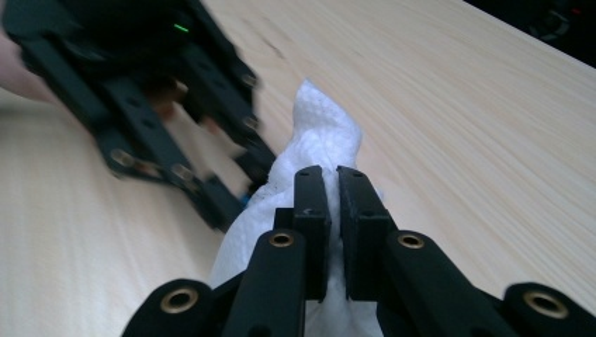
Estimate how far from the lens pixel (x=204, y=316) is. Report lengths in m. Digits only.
0.050
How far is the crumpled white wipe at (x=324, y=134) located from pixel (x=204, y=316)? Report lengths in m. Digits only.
0.064
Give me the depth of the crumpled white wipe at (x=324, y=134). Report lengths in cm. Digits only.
9.8
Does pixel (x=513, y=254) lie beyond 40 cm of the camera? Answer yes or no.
no
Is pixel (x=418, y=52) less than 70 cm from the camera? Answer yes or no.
yes
